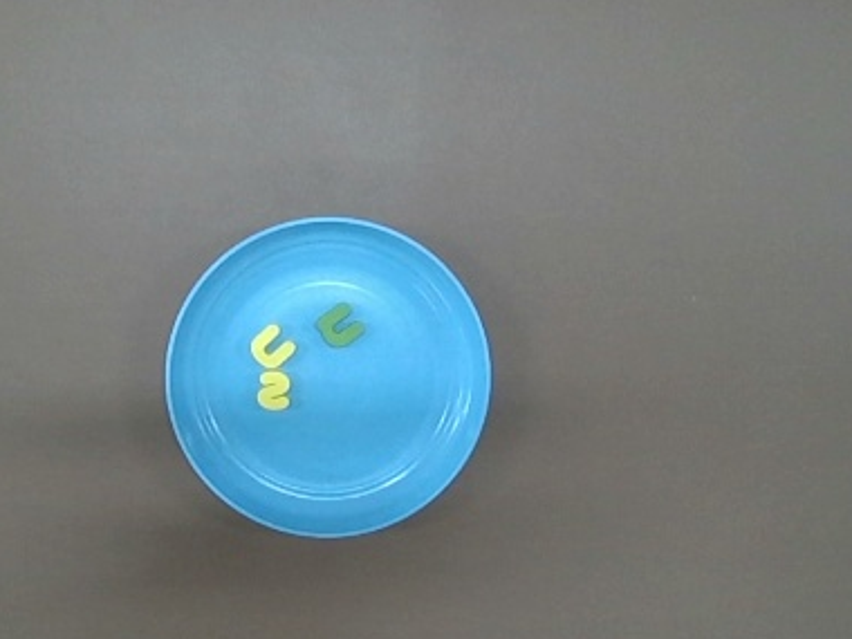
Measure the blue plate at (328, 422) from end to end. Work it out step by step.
Real size: about 19.7 cm
Edge pixels: (167, 377), (489, 377)
Size in pixels = 489 - 167 = 322 px
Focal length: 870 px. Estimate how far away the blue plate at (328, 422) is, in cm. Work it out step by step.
Distance from the camera = focal length * real size / size in pixels = 870 * 19.7 / 322 = 53.2 cm
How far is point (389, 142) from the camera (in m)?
0.535
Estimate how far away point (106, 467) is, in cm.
55.9
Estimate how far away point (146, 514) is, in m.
0.563
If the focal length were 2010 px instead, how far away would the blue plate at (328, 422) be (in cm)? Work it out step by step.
Distance from the camera = focal length * real size / size in pixels = 2010 * 19.7 / 322 = 123.0 cm
